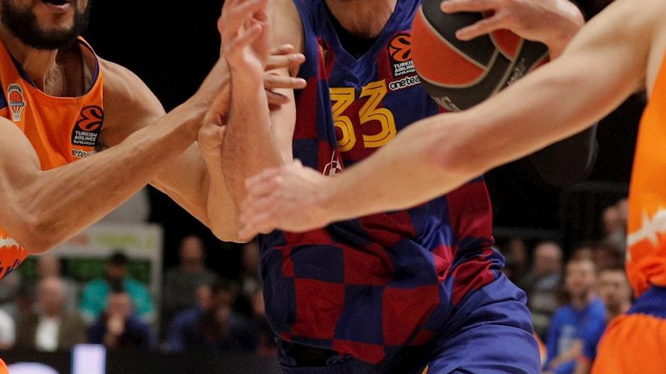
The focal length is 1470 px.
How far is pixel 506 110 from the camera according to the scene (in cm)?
297

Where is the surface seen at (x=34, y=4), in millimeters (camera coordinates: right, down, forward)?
(-916, -563, 4555)

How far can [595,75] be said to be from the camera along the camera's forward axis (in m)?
2.94

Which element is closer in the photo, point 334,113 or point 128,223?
point 334,113

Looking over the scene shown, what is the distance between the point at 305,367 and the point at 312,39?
1.01 m

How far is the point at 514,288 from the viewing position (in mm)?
4642

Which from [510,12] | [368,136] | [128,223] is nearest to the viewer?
[510,12]

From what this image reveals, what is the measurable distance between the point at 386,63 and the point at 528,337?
948mm

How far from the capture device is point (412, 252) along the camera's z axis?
438 centimetres

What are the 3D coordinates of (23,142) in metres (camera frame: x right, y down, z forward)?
(-0.89, -0.13, 4.27)

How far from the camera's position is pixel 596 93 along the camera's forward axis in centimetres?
294

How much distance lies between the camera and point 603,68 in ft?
9.67

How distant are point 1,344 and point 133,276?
1751mm

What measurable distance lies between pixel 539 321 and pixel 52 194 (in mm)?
7050

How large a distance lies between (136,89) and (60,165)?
16.6 inches

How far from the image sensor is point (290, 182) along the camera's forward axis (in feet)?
10.9

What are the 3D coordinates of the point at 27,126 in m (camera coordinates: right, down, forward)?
(-0.94, -0.19, 4.58)

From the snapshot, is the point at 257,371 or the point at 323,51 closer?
the point at 323,51

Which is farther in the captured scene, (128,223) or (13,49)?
(128,223)

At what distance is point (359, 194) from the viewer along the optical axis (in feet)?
10.4

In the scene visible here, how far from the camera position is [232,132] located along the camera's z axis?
4040 mm

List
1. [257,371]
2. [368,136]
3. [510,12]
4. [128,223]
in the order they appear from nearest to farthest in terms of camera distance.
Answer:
[510,12] < [368,136] < [257,371] < [128,223]

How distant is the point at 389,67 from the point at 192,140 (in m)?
0.70
